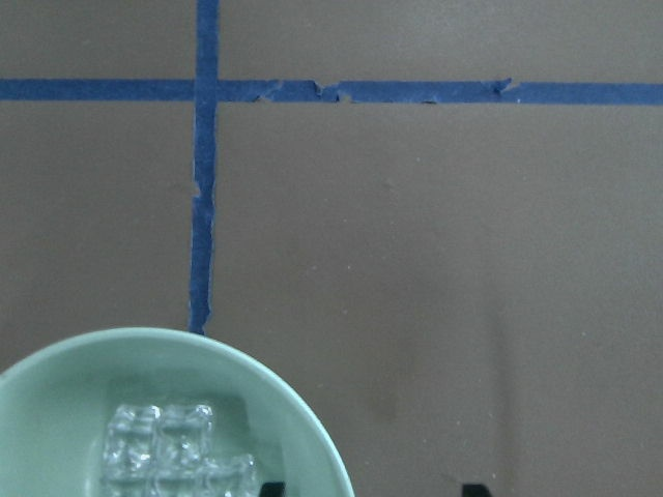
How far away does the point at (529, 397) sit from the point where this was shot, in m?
0.203 meters.

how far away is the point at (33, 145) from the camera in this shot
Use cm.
The depth is 21.0 centimeters.

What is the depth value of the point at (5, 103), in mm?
The point at (5, 103) sits about 211 millimeters away.

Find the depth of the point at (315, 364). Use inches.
The depth is 8.0 inches.

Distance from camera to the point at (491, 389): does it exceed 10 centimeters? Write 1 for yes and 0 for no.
1

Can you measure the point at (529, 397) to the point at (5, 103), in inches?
Around 10.3 inches, point to point.

